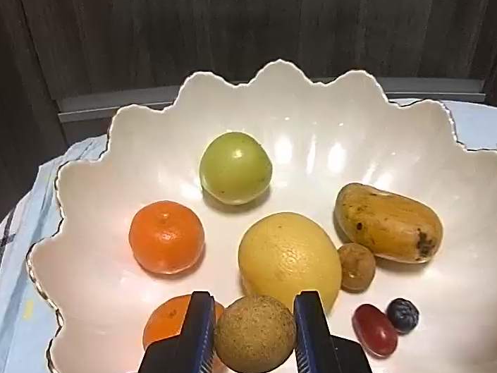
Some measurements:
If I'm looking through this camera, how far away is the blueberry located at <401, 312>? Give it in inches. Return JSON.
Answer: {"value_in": 9.1}
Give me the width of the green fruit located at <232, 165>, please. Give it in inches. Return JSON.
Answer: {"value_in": 1.8}
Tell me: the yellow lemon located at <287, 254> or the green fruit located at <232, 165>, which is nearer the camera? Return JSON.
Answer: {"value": "yellow lemon"}
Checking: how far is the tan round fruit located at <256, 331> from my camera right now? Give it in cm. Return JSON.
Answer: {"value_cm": 10.8}
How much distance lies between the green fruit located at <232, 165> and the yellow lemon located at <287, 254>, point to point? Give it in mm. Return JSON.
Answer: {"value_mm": 82}
